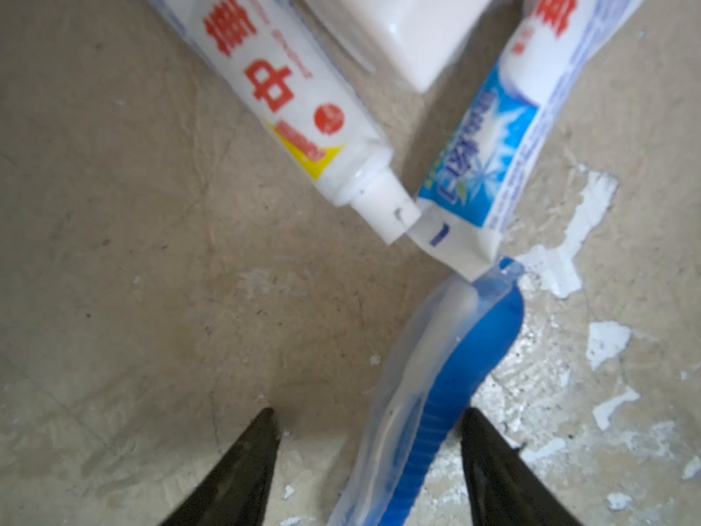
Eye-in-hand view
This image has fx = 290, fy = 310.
1. Depth reading at pixel (605, 160) (centimetres)?
Approximately 7.4 cm
2. For this image, determine the depth of pixel (666, 419). I need it in centimetres.
Approximately 9.0 cm
3. What distance is pixel (503, 327) from the camera at (centimetres)?
Approximately 7.1 cm
4. Please report the distance between the lens and pixel (347, 157). I need it in centimetres.
Approximately 6.1 cm
5. distance pixel (605, 160) and pixel (347, 157)
I need it in centimetres.
Approximately 7.0 cm
6. Is pixel (515, 495) nearer than 3.2 cm to the camera or not? Write 1 for yes and 0 for no.
0
7. Distance, pixel (666, 419) to pixel (503, 327) (centimetres)?
Approximately 7.6 cm
